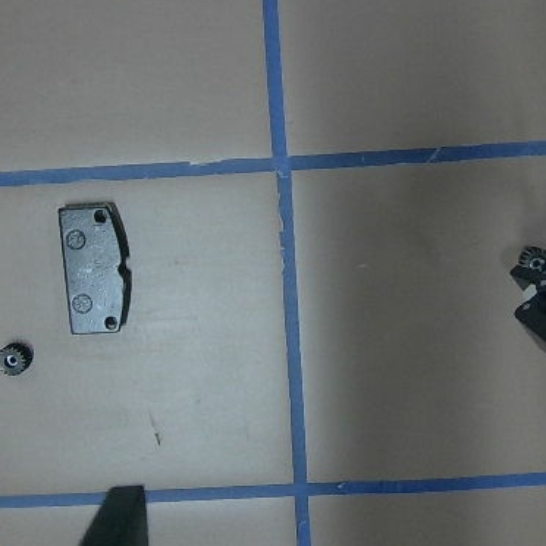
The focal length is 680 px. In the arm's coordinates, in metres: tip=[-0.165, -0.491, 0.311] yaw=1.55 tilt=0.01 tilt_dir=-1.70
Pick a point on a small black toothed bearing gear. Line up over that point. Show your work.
Small black toothed bearing gear: at (15, 358)
Going straight down, the gripper lands at: (325, 283)
Offset right in the picture: about -0.218 m
Offset up in the picture: about -0.050 m
Picture right, in the arm's axes = (cos(yaw), sin(yaw)) = (cos(1.55), sin(1.55)) = (0.021, 1.000)
Picture up, in the arm's axes = (-sin(yaw), cos(yaw)) = (-1.000, 0.021)
Move = offset right * picture right + offset up * picture up = -0.218 * (0.021, 1.000) + (-0.050) * (-1.000, 0.021) = (0.045, -0.219) m
New position = tip + move = (-0.165, -0.491) + (0.045, -0.219) = (-0.120, -0.710) m
Distance to move = sqrt(0.045^2 + (-0.219)^2) = 0.224 m
Lined up already (within 0.02 m)? 0.224 >= 0.02, so no
